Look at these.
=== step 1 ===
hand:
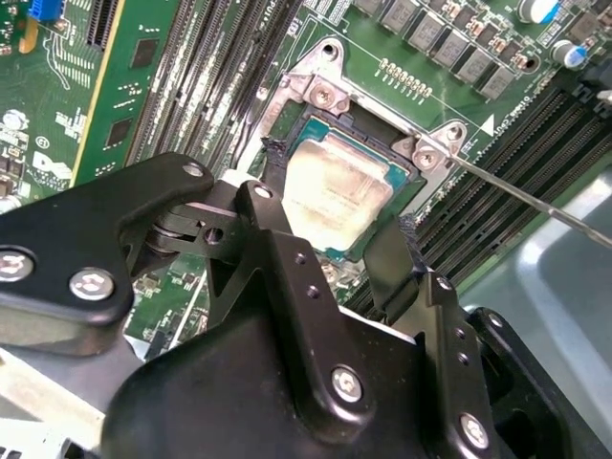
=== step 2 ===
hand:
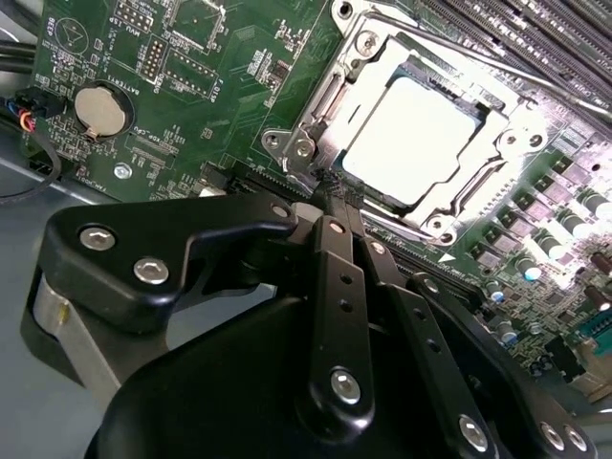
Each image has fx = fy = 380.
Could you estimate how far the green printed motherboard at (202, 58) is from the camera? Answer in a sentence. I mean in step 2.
Along the camera's viewing axis, the green printed motherboard at (202, 58) is 14.4 cm out.
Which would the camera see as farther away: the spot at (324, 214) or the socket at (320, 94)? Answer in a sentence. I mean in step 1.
Measured from the camera, the farther of the spot at (324, 214) and the socket at (320, 94) is the spot at (324, 214).
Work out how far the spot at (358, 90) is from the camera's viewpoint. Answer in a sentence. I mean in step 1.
The spot at (358, 90) appears at a camera distance of 13.3 cm.
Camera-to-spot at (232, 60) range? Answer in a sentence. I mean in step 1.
The photo places the spot at (232, 60) at a depth of 13.0 cm.
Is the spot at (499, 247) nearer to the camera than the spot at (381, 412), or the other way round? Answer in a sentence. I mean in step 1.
Of the spot at (381, 412) and the spot at (499, 247), the camera is closer to the spot at (381, 412).
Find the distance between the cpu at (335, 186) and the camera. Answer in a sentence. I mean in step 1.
The photo places the cpu at (335, 186) at a depth of 15.0 cm.
